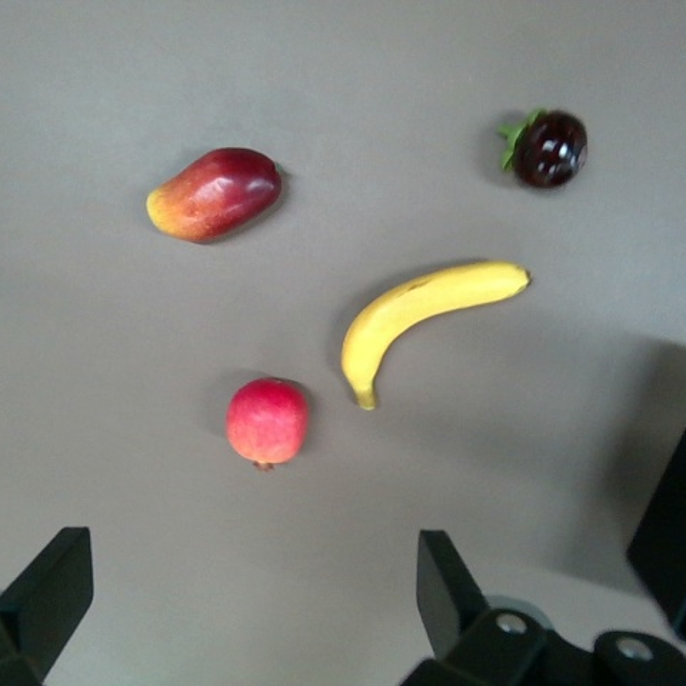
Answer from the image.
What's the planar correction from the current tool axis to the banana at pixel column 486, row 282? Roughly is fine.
0.18 m right and 0.09 m up
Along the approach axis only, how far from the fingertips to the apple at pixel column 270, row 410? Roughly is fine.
0.33 m
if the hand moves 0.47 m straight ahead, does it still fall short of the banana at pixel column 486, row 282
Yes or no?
No
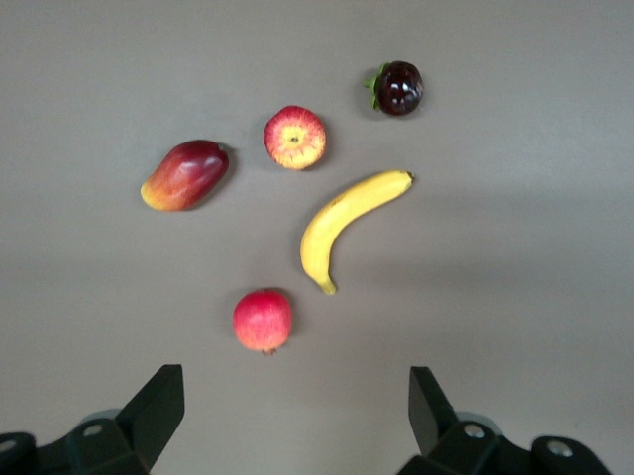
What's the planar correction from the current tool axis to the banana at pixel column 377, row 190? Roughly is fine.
0.08 m right and 0.10 m up
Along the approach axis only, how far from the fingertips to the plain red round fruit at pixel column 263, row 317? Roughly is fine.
0.31 m
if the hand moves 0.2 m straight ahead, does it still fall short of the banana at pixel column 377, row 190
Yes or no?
Yes
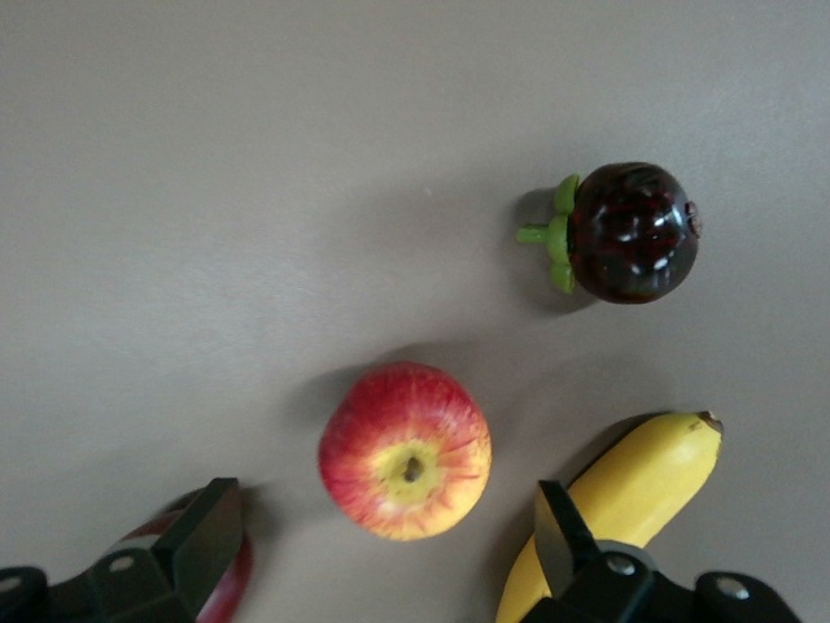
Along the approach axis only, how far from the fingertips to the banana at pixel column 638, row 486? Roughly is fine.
0.07 m
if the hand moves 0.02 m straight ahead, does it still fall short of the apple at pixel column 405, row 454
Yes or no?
Yes
